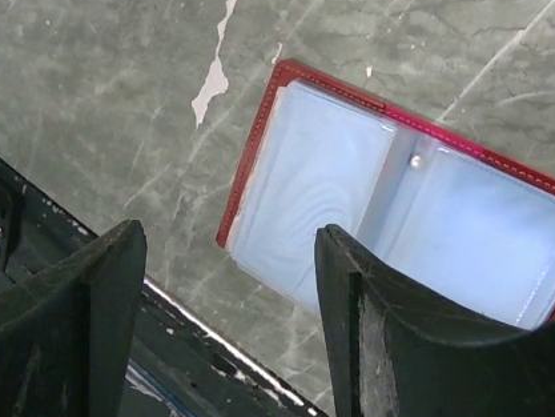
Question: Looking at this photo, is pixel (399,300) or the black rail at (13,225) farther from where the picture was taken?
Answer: The black rail at (13,225).

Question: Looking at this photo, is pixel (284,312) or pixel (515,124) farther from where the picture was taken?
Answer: Pixel (284,312).

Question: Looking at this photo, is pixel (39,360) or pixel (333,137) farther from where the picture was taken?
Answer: Pixel (333,137).

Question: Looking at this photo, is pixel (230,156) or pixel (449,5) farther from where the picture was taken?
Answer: Pixel (230,156).

